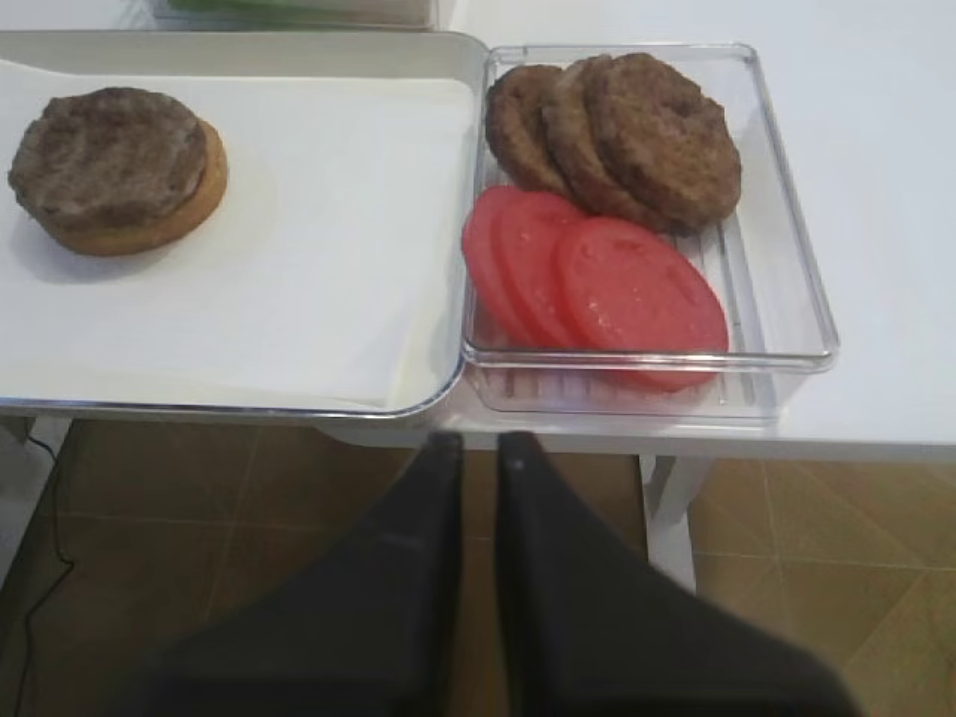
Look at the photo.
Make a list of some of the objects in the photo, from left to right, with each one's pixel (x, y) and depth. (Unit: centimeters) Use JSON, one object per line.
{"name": "brown burger patty", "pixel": [106, 157], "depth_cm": 34.7}
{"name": "white tray", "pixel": [326, 280], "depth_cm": 34.6}
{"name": "red tomato slice", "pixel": [483, 224], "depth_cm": 28.7}
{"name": "brown burger patty", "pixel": [516, 135], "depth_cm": 32.1}
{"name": "red tomato slice", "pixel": [532, 227], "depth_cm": 29.8}
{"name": "brown burger patty", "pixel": [569, 139], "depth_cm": 31.6}
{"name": "red tomato slice", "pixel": [623, 287], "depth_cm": 29.9}
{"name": "brown burger patty", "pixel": [669, 144], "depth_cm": 33.3}
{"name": "clear plastic container", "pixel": [761, 265], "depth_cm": 34.4}

